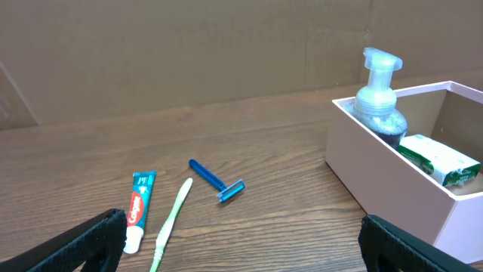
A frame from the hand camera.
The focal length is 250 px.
Scanning the camera image from right to left, does the toothpaste tube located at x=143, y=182 show up later than the gripper?
Answer: Yes
If something struck the toothpaste tube on its left as seen in the photo, would the toothpaste tube move toward the edge or the middle of the frame?
Answer: The middle
